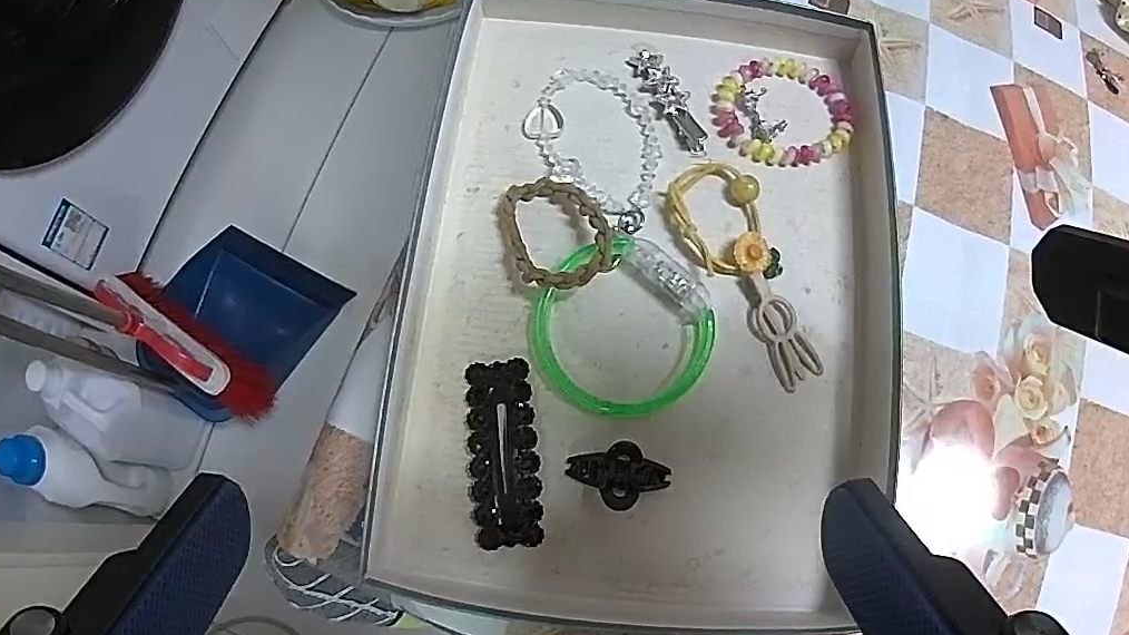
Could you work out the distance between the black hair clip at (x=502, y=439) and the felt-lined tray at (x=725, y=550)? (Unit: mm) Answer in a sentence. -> The distance of the black hair clip at (x=502, y=439) from the felt-lined tray at (x=725, y=550) is about 109 millimetres.
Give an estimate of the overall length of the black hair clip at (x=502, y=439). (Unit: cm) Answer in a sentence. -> In the real world, the longest dimension of the black hair clip at (x=502, y=439) is about 8 centimetres.
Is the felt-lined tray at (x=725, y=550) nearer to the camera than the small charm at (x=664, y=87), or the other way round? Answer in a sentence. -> Depth-wise, of the small charm at (x=664, y=87) and the felt-lined tray at (x=725, y=550), the nearer is the felt-lined tray.
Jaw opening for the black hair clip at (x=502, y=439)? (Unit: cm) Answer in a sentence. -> For the black hair clip at (x=502, y=439), the width is 3 centimetres.
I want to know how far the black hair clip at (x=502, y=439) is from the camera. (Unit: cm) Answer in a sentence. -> The black hair clip at (x=502, y=439) appears at a camera distance of 29 centimetres.
